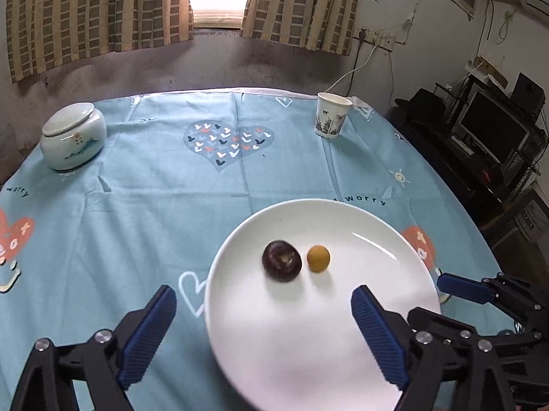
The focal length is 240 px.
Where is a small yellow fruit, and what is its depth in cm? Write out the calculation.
Location: (318, 259)
Edges: (314, 245), (322, 272)
Span in pixels = √((322 - 314)² + (272 - 245)²) = 28 px
Physical span ≈ 3.1 cm
Distance = focal length · physical span / span in pixels = 240 · 3.1 / 28 = 26.6 cm
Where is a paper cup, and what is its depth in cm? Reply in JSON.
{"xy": [332, 115], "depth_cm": 42.9}
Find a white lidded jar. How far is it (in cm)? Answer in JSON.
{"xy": [72, 136], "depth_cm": 28.3}
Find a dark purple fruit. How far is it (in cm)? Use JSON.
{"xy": [281, 261], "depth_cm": 23.6}
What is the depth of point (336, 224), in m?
0.291
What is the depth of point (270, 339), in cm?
20.5
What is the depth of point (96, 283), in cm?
21.3
